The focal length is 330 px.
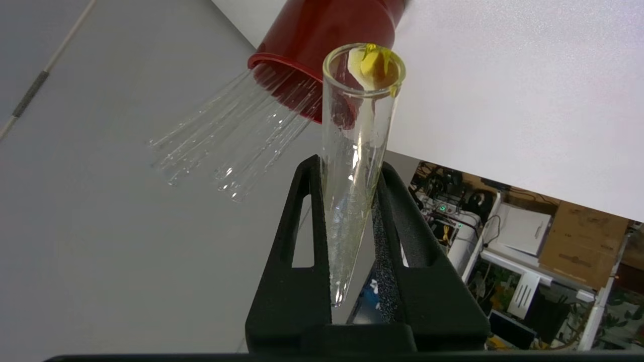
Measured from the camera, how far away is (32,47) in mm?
263

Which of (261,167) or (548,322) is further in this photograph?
(548,322)

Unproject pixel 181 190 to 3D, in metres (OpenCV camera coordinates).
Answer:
(-0.171, 0.015, 0.403)

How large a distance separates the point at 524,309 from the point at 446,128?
111.69 inches

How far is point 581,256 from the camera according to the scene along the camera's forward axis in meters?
1.983

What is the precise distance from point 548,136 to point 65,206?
0.456 metres

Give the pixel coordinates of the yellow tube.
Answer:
(356, 151)

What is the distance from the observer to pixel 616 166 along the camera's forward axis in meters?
0.277

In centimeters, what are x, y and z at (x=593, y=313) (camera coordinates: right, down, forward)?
(172.6, 84.7, 201.7)

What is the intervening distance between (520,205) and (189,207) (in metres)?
2.627

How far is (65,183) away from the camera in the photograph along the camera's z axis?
12.14 inches

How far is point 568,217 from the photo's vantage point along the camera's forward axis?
2.073 m

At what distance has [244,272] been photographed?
1.730 feet

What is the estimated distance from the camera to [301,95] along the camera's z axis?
25.3 cm

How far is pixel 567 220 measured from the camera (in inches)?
81.58

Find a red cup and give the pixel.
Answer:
(326, 44)

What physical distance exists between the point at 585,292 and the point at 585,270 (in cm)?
27.2

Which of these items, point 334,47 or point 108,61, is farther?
point 108,61

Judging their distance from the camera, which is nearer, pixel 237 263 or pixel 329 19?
pixel 329 19
